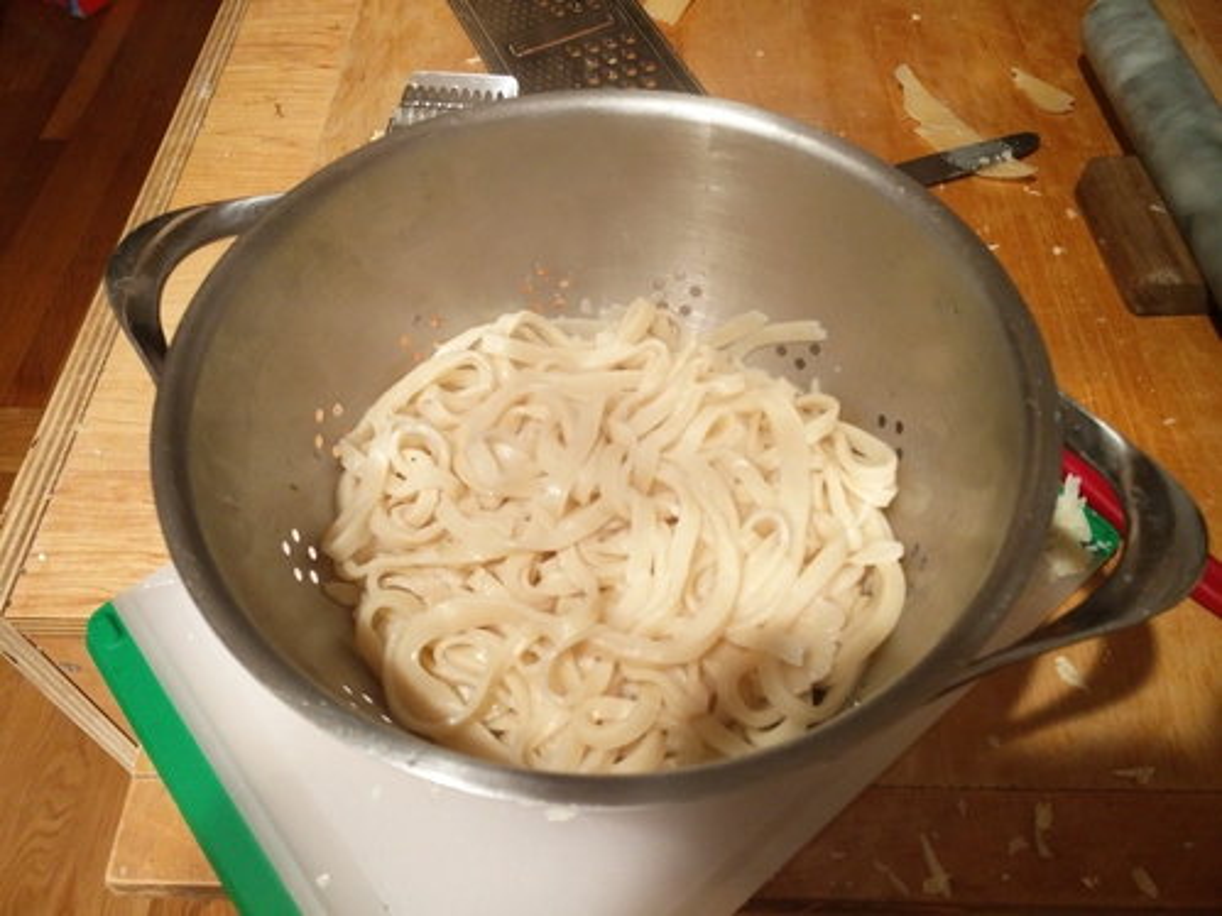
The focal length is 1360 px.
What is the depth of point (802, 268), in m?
0.419
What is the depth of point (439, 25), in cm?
56.8
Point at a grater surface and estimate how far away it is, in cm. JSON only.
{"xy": [446, 94], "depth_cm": 51.1}
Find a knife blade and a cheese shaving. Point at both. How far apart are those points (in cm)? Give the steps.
Knife blade: at (968, 157), depth: about 51.6 cm
Cheese shaving: at (948, 126), depth: about 53.4 cm
Offset across the image: about 1.7 cm
Depth offset = 53.4 - 51.6 = 1.8 cm
Total distance = sqrt(offset across the image^2 + depth offset^2) = sqrt(1.7^2 + 1.8^2) = 2.5 cm
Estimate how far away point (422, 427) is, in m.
0.426
